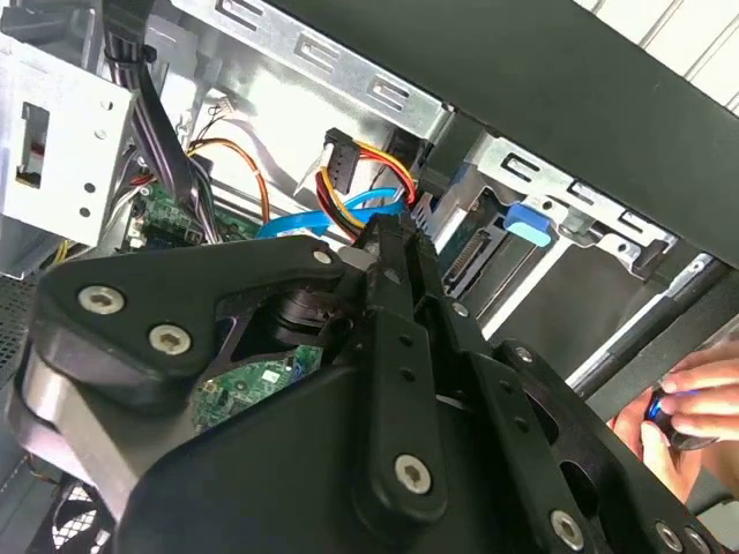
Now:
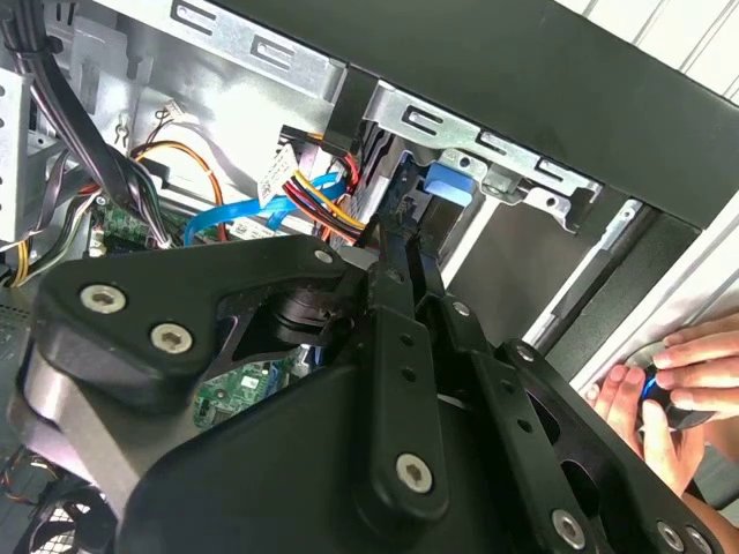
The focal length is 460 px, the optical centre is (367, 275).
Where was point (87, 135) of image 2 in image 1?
[167, 142]
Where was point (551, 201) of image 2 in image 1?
[622, 247]
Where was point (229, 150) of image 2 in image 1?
[276, 150]
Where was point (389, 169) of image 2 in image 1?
[466, 201]
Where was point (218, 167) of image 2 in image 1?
[262, 166]
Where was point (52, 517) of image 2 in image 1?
[71, 496]
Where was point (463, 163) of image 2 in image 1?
[546, 206]
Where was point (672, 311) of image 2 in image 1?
hidden
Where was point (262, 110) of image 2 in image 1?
[311, 110]
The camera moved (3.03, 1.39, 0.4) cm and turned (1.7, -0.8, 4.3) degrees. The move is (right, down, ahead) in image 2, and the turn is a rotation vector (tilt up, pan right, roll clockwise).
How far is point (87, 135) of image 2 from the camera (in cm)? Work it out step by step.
Same point in image 1: (167, 142)
Lens distortion: small
Corrected for the turn = (167, 142) rotated by (-1.7, 0.8, -4.3) degrees = (167, 172)
Disparity in x = 167 - 87 = 80 px
Pixels from centre = 167 - 367 = -200 px
Depth = (focal length × move right - pixels from centre × move ahead) / disparity = (460 × 3.03 - (-200) × 0.4) / 80 = (1393.8 - (-80)) / 80 = 1473.8 / 80 = 18.4 cm
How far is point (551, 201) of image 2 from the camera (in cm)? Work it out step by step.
Same point in image 1: (622, 247)
Lens distortion: small
Corrected for the turn = (622, 247) rotated by (-1.7, 0.8, -4.3) degrees = (628, 241)
Disparity in x = 628 - 551 = 77 px
Pixels from centre = 628 - 367 = 261 px
Depth = (focal length × move right - pixels from centre × move ahead) / disparity = (460 × 3.03 - 261 × 0.4) / 77 = (1393.8 - 104.4) / 77 = 1289.4 / 77 = 16.7 cm
